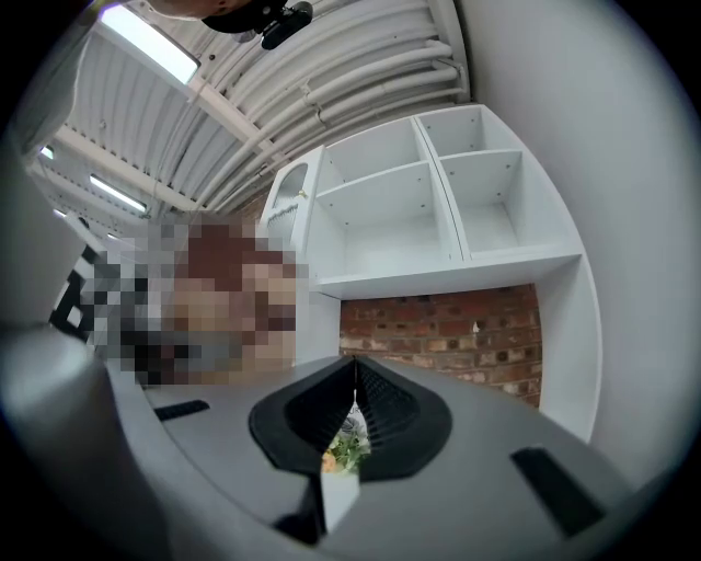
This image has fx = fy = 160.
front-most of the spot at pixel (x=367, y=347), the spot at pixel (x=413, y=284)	The spot at pixel (x=413, y=284).
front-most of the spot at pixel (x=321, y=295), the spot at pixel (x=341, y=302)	The spot at pixel (x=321, y=295).
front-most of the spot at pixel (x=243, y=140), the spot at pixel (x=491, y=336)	The spot at pixel (x=491, y=336).
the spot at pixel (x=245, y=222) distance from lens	152.2 centimeters.
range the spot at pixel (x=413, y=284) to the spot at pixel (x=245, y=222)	180.3 centimeters.
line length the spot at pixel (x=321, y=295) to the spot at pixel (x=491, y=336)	58.0 centimeters.
